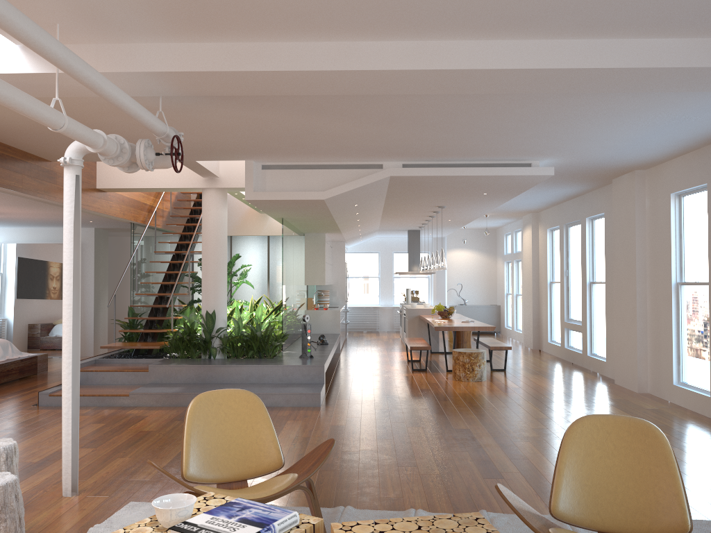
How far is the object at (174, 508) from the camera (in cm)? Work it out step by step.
Edges: (156, 516), (195, 496)
Physical size ≈ 15.4 cm
Size in pixels = sqrt((195 - 156)^2 + (516 - 496)^2) = 44 px
Focal length ≈ 620 px
Depth = focal length * physical size / size in pixels = 620 * 15.4 / 44 = 217.0 cm
